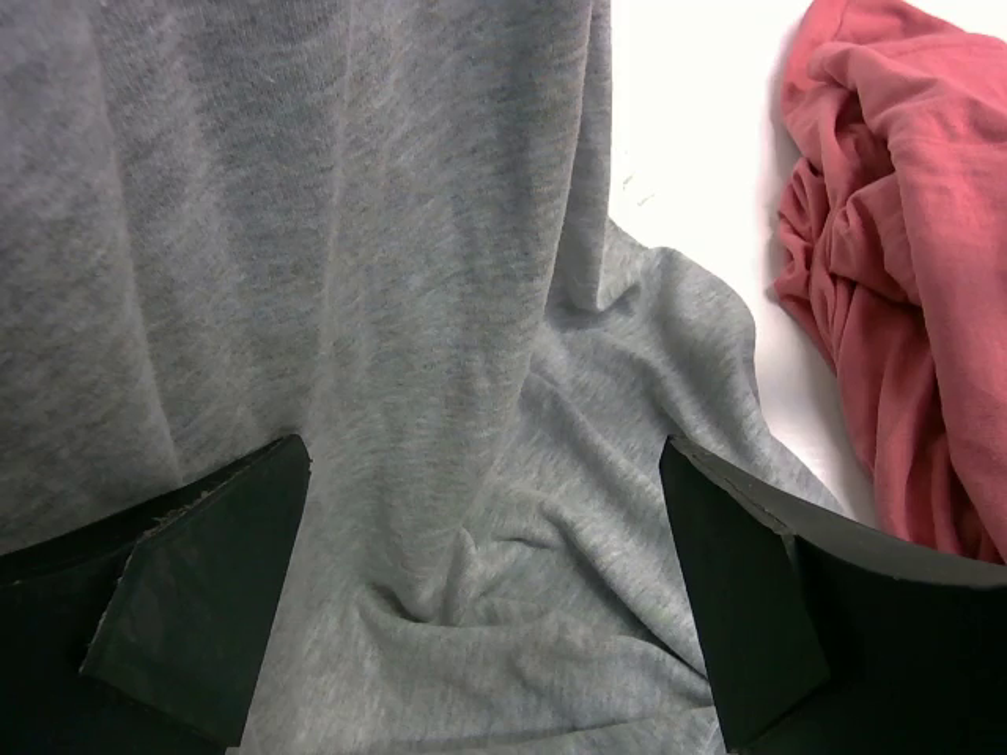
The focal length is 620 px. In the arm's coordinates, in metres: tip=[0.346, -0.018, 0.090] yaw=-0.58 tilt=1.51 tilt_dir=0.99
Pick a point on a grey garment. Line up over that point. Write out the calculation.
Grey garment: at (501, 349)
Spot straight below the gripper: (499, 562)
Error right in the picture ≈ 0.005 m
Error up in the picture ≈ 0.029 m
Picture right, in the arm's axes = (cos(yaw), sin(yaw)) = (cos(-0.58), sin(-0.58)) = (0.836, -0.548)
Picture up, in the arm's axes = (-sin(yaw), cos(yaw)) = (0.548, 0.836)
Move = error right × picture right + error up × picture up = 0.005 × (0.836, -0.548) + 0.029 × (0.548, 0.836) = (0.020, 0.022) m
Goal = tip + move = (0.346, -0.018) + (0.020, 0.022) = (0.366, 0.004) m
Length of the move = √(0.020² + 0.022²) = 0.030 m
Lined up before moving (within 0.02 m)? 0.030 ≥ 0.02, so no
